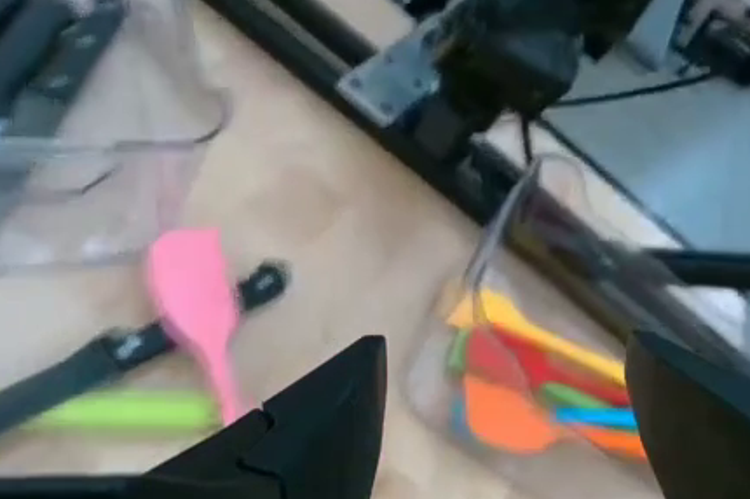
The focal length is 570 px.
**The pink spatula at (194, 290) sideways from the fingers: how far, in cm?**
left: 13.9 cm

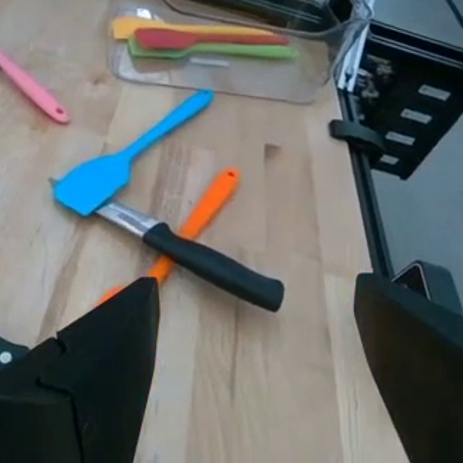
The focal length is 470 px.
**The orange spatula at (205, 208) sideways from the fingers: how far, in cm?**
left: 1.5 cm

